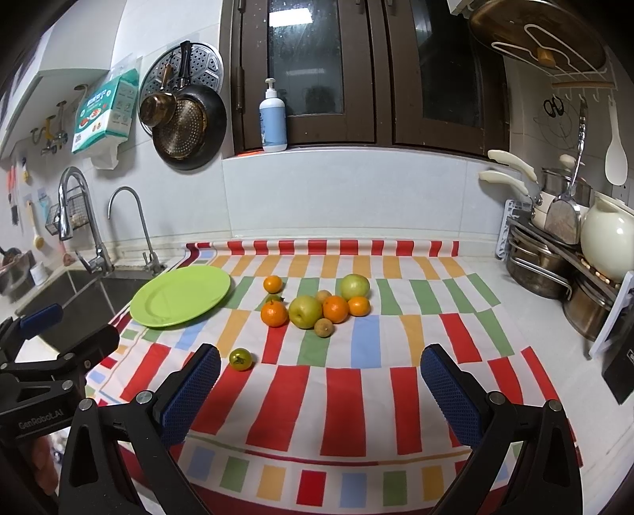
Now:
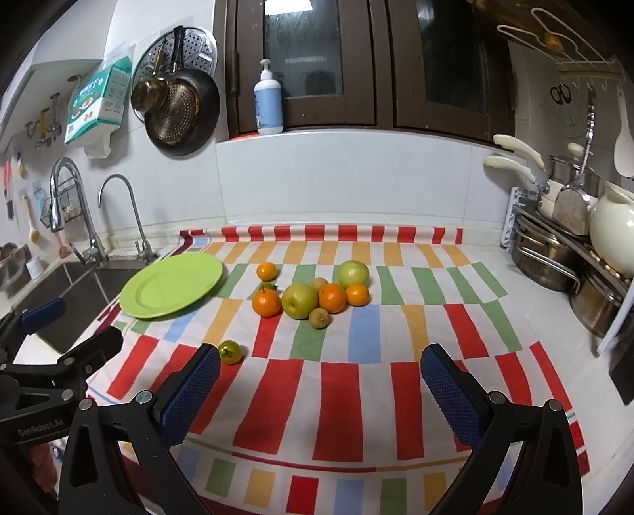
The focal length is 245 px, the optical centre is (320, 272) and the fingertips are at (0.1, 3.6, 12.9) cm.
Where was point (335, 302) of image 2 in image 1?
[338, 313]
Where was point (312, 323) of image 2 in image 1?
[317, 332]
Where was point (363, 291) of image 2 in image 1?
[364, 302]
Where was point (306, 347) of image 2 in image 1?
[312, 354]
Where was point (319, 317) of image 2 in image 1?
[323, 327]
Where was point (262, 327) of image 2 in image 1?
[271, 336]
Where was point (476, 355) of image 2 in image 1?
[470, 360]
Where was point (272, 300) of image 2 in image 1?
[280, 311]
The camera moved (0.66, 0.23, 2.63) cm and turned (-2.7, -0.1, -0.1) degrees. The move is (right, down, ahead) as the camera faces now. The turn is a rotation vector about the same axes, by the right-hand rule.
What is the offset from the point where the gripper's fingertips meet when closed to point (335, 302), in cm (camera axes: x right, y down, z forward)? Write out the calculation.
In image 1: (338, 313)
Lens distortion: small
Corrected for the turn = (338, 313) rotated by (2.7, 0.1, 0.1) degrees = (338, 301)
Shift in x = 338 − 335 = 3 px, too small to triangulate
Depth by eye ≈ 33.1 cm
Right of the camera = (x − centre x) × depth ÷ focal length = (335 − 320) × 33.1 ÷ 245 = 2.0 cm
Down from the camera = (y − centre y) × depth ÷ focal length = (302 − 272) × 33.1 ÷ 245 = 4.1 cm
From the fingertips = (right, down, depth) − fingertips = (2.0, 4.1, 33.1) − (0.1, 3.6, 12.9) = (1.9, 0.5, 20.2) cm
Would the fingertips close on that exact spot? no
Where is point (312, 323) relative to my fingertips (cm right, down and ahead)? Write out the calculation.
In image 1: (317, 332)
Lens distortion: small
Corrected for the turn = (317, 332) rotated by (2.7, 0.1, 0.1) degrees = (317, 320)
Shift in x = 317 − 312 = 5 px, too small to triangulate
Depth by eye ≈ 31.2 cm
Right of the camera = (x − centre x) × depth ÷ focal length = (312 − 320) × 31.2 ÷ 245 = -1.0 cm
Down from the camera = (y − centre y) × depth ÷ focal length = (323 − 272) × 31.2 ÷ 245 = 6.5 cm
From the fingertips = (right, down, depth) − fingertips = (-1.0, 6.5, 31.2) − (0.1, 3.6, 12.9) = (-1.1, 2.9, 18.3) cm
Would the fingertips close on that exact spot? no
